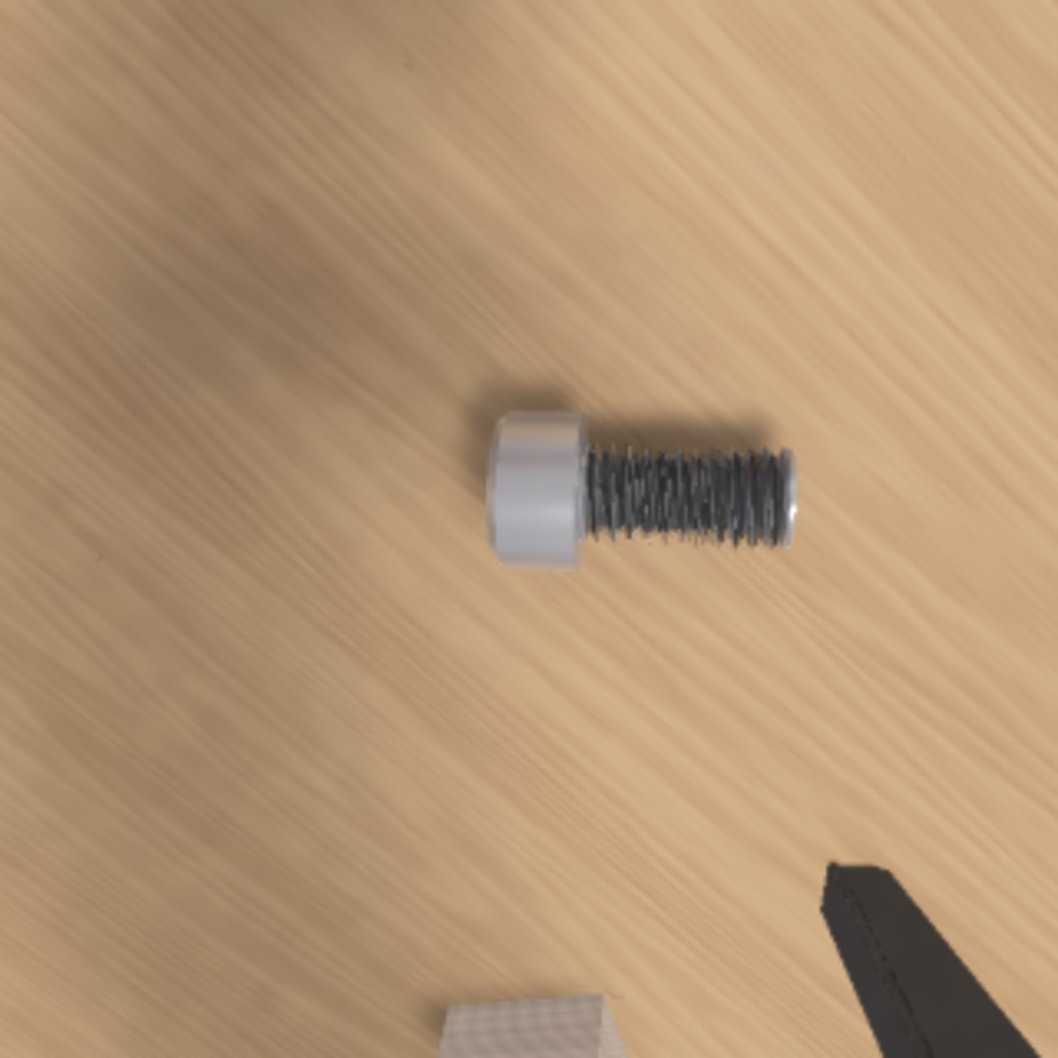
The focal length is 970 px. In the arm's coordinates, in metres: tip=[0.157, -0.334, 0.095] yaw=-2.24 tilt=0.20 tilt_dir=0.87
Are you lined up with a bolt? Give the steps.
Bolt: pixel (629, 494)
Going straight down, the gripper lands at: (544, 464)
Gap right in the picture ≈ 0.016 m
Gap up in the picture ≈ -0.007 m
Picture right, in the arm's axes = (cos(yaw), sin(yaw)) = (cos(-2.24), sin(-2.24)) = (-0.620, -0.784)
Picture up, in the arm's axes = (-sin(yaw), cos(yaw)) = (0.784, -0.620)
Move = gap right × picture right + gap up × picture up = 0.016 × (-0.620, -0.784) + (-0.007) × (0.784, -0.620) = (-0.015, -0.008) m
New position = tip + move = (0.157, -0.334) + (-0.015, -0.008) = (0.142, -0.342) m
Distance to move = √((-0.015)² + (-0.008)²) = 0.017 m
Lined up (within 0.02 m)? 0.017 < 0.02, so yes
